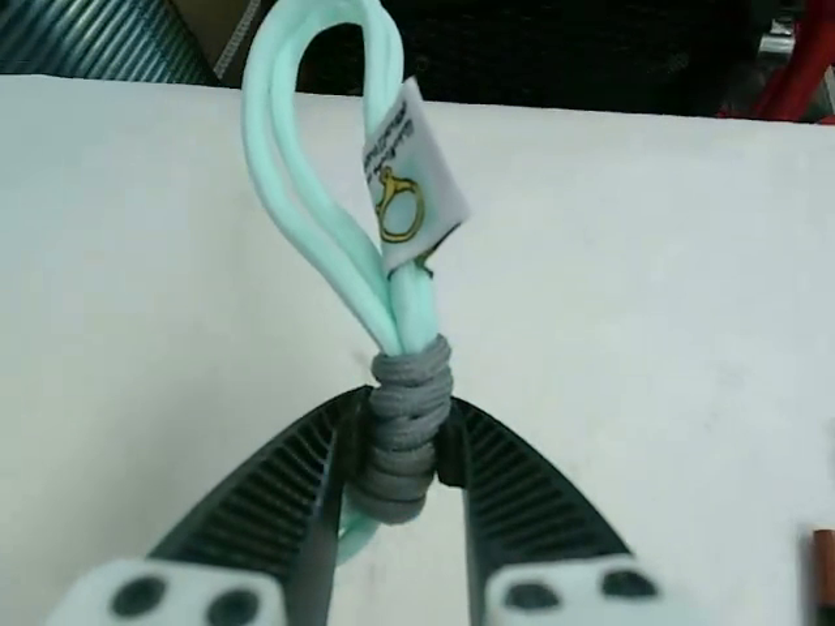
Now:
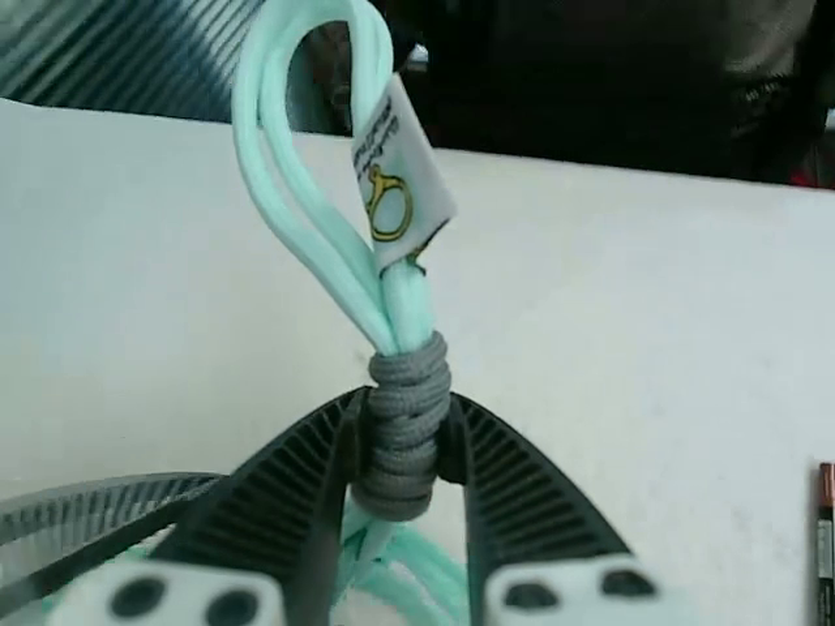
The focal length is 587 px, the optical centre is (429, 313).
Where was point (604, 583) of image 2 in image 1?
on the gripper
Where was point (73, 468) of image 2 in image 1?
out of view
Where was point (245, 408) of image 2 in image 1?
out of view
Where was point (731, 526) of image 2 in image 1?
out of view
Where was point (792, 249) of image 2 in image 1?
[732, 205]
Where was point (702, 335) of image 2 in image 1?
[623, 343]
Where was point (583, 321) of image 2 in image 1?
[457, 338]
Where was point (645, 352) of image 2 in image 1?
[546, 378]
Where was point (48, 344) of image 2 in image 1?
out of view
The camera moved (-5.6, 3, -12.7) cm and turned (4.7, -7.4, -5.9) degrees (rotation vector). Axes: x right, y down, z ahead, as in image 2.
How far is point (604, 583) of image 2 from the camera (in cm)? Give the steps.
Same point in image 1: it moves with the camera, so can't triangulate
Depth: about 7.9 cm
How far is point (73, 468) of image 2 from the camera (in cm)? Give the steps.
Same point in image 1: out of view, so can't triangulate
Depth: about 36.7 cm
